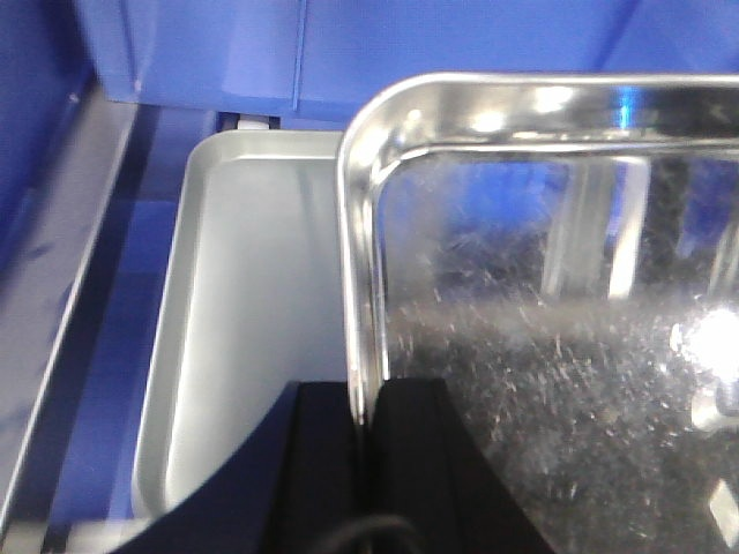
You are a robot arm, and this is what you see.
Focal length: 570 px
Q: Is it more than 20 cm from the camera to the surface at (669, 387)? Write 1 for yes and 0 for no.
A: 0
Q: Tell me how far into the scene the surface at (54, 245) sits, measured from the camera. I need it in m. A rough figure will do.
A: 0.29 m
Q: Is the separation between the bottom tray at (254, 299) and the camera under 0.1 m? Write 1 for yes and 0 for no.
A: 0
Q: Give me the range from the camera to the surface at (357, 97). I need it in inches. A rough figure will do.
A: 14 in
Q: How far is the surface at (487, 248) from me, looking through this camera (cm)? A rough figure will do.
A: 19 cm
